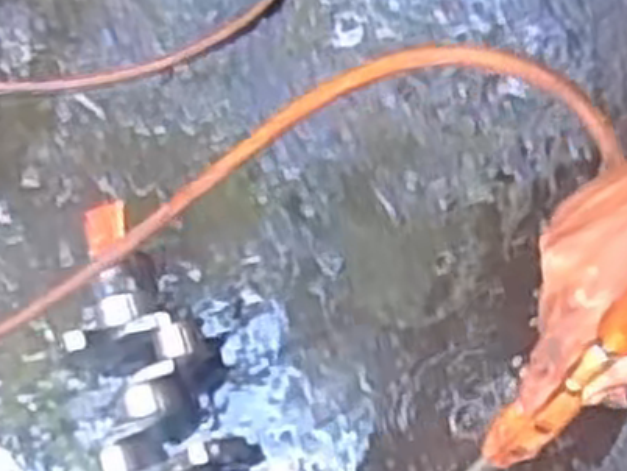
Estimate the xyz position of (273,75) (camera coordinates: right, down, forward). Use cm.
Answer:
(-4.7, -19.2, 146.2)

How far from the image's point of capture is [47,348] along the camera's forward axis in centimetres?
138.9

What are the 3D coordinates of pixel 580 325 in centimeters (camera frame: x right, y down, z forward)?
(13.2, 4.4, 57.8)

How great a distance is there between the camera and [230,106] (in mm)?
1455

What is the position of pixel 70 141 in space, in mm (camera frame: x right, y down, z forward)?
(-289, -112, 1454)

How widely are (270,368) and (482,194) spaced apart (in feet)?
1.055

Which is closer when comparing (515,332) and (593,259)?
(593,259)

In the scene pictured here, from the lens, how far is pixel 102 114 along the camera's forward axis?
144.0 centimetres

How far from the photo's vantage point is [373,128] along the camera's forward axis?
1415mm

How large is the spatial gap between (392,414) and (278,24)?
49.0 centimetres

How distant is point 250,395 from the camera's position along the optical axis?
1.372 meters

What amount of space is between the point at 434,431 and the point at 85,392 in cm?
40.7

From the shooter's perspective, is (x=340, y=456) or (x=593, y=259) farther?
(x=340, y=456)

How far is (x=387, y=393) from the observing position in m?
1.365

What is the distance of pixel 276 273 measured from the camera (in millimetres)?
1393

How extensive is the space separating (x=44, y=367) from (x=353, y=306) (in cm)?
36.3

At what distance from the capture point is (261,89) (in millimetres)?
1459

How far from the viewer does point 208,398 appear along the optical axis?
1.384 m

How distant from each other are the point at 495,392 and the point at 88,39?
2.123ft

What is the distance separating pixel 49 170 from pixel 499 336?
1.876 ft

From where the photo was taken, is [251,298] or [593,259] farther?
[251,298]
